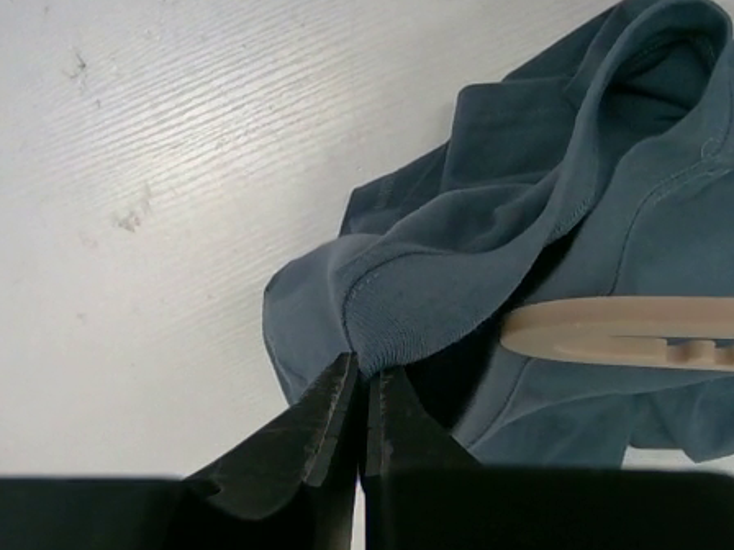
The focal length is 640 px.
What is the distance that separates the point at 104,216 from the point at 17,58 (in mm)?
98

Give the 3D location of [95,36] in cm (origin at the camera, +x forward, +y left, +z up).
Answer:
(35.7, 14.8, 13.0)

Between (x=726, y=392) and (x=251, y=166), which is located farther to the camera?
(x=251, y=166)

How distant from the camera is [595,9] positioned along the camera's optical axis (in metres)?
0.347

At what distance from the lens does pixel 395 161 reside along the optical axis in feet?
1.177

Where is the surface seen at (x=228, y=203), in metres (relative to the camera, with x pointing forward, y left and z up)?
(0.364, 0.078, 0.040)

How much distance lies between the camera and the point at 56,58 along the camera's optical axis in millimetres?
359

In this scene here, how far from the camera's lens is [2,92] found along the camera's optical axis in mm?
362

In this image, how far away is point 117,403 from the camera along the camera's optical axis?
37.9 cm

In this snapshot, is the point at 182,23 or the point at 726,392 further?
the point at 182,23

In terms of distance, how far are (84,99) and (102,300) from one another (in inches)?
4.45

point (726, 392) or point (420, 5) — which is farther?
point (420, 5)

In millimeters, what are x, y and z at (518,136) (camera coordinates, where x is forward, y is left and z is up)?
(333, -79, 72)

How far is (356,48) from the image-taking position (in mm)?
353

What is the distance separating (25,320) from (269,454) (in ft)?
1.131

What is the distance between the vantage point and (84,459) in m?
0.383

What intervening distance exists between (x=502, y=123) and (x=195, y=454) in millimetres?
257

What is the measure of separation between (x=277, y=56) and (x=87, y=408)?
0.231 metres

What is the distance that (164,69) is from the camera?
1.174ft

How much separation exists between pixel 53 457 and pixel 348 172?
0.245 m

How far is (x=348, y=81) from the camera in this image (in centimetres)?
35.5
